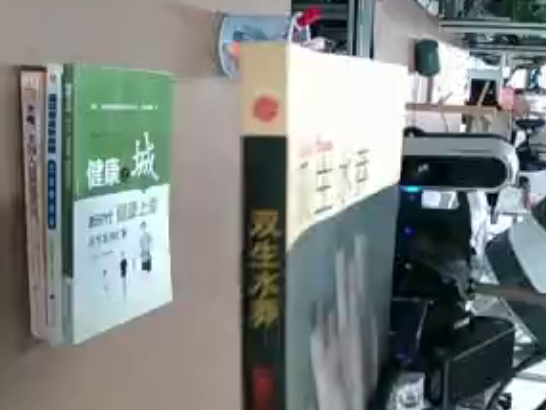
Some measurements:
Which is at a greater distance from the camera, pixel (x=326, y=179) or pixel (x=384, y=165)?
When pixel (x=326, y=179) and pixel (x=384, y=165) are compared by camera distance, the farther is pixel (x=384, y=165).
Which is at a greater distance from the camera, pixel (x=35, y=355) or pixel (x=269, y=69)?
When pixel (x=35, y=355) and pixel (x=269, y=69) are compared by camera distance, the farther is pixel (x=35, y=355).
Which is at a greater distance from the camera, pixel (x=184, y=211) or pixel (x=136, y=108)?
When pixel (x=184, y=211) and pixel (x=136, y=108) are compared by camera distance, the farther is pixel (x=184, y=211).
How far away does pixel (x=190, y=181) sit from the point where this was shot?
The camera is separated from pixel (x=190, y=181) by 93.6 cm.
How far apart are pixel (x=190, y=181) and pixel (x=184, y=211) in real space, point to point?
As the crow flies, pixel (x=190, y=181) to pixel (x=184, y=211) is 3.9 cm.
If you measured straight from pixel (x=269, y=69) to pixel (x=326, y=179) with a ruler, what would you get?
Measured point to point, pixel (x=269, y=69) and pixel (x=326, y=179) are 4.7 cm apart.
